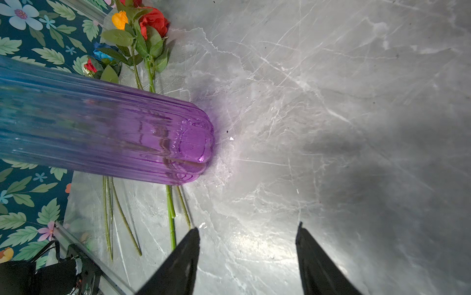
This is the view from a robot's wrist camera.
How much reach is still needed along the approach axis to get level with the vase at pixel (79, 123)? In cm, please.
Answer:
7.2 cm
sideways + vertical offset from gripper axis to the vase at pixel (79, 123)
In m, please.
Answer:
0.141 m to the left; 0.038 m up
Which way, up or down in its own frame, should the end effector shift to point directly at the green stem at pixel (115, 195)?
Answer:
down
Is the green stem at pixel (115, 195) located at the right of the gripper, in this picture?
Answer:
no
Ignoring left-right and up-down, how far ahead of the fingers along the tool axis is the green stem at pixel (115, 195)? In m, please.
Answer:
0.214 m
